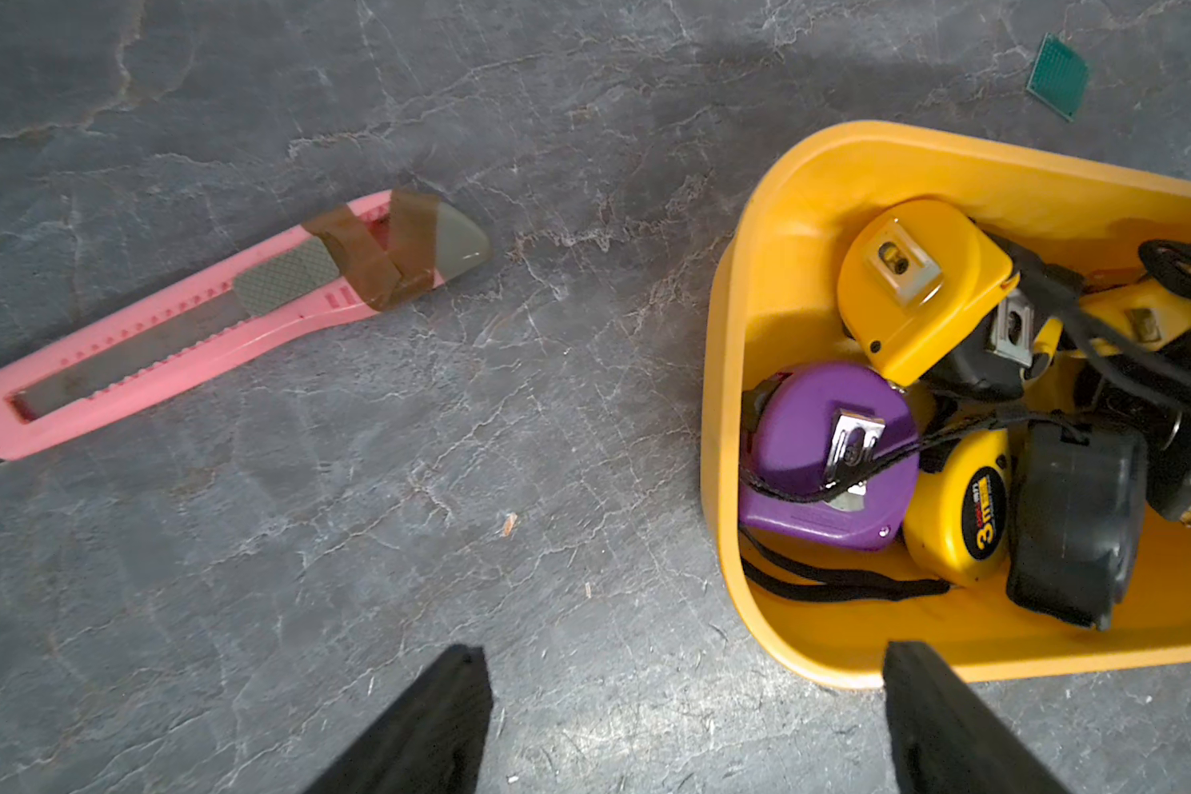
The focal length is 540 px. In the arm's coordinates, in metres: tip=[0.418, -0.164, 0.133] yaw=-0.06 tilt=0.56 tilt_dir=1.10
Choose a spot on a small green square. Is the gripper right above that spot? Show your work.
Small green square: at (1061, 74)
Going straight down, the gripper lands at: (599, 529)
Offset right in the picture ≈ 0.225 m
Offset up in the picture ≈ 0.198 m
Picture right, in the arm's axes = (cos(yaw), sin(yaw)) = (cos(-0.06), sin(-0.06)) = (0.998, -0.060)
Picture up, in the arm's axes = (-sin(yaw), cos(yaw)) = (0.060, 0.998)
Move = offset right · picture right + offset up · picture up = 0.225 · (0.998, -0.060) + 0.198 · (0.060, 0.998) = (0.236, 0.184) m
New position = tip + move = (0.418, -0.164) + (0.236, 0.184) = (0.654, 0.020) m
Distance to move = √(0.236² + 0.184²) = 0.299 m
Lined up (within 0.02 m)? 0.299 ≥ 0.02, so no
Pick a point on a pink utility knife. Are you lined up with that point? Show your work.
Pink utility knife: at (394, 244)
Going straight down, the gripper lands at: (599, 529)
Offset right in the picture ≈ -0.071 m
Offset up in the picture ≈ 0.096 m
Picture right, in the arm's axes = (cos(yaw), sin(yaw)) = (cos(-0.06), sin(-0.06)) = (0.998, -0.060)
Picture up, in the arm's axes = (-sin(yaw), cos(yaw)) = (0.060, 0.998)
Move = offset right · picture right + offset up · picture up = -0.071 · (0.998, -0.060) + 0.096 · (0.060, 0.998) = (-0.065, 0.100) m
New position = tip + move = (0.418, -0.164) + (-0.065, 0.100) = (0.353, -0.064) m
Distance to move = √((-0.065)² + 0.100²) = 0.119 m
Lined up (within 0.02 m)? 0.119 ≥ 0.02, so no
